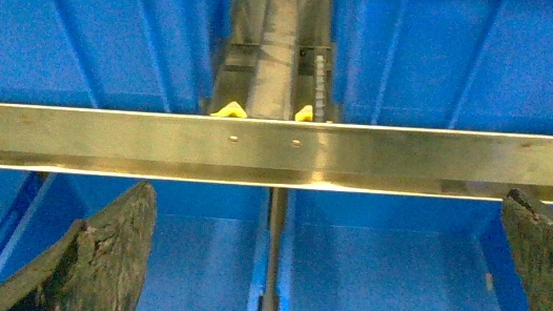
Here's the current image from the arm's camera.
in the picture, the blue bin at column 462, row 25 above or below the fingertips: Above.
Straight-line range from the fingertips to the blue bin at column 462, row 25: 0.233m.
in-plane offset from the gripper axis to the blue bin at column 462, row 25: 0.114m to the right, 0.027m down.
